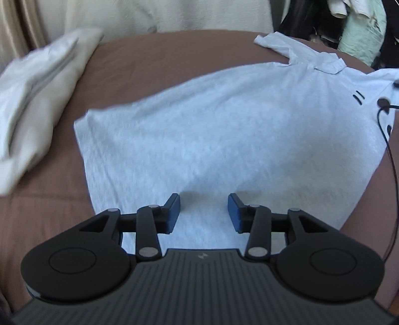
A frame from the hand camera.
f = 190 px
**Estimate how far from the lens the pale blue shirt located at x=224, y=130 is. Answer in inches. Number only.**
8.1

**Estimate how far from the lens the spot at pixel x=144, y=185 is. Answer in inches. Number only.**
6.9

**Estimate how far from the lens the spot at pixel x=322, y=59 is. Answer in inches. Number only.**
13.0

**Estimate how far from the lens the spot at pixel x=173, y=264 is. Answer in inches. Number only.**
2.2

**Estimate how far from the lens the spot at pixel x=291, y=193 is. Answer in inches. Number only.**
6.7

**Estimate how far from the lens the spot at pixel x=184, y=156 is. Answer in inches. Number only.**
7.4

**I'd like the distance from the camera to the spot at pixel x=267, y=213. Answer in inches. Number only.**
3.7

**Give me the range from the camera to the spot at pixel x=332, y=134. Answer in inches. Number only.**
8.4

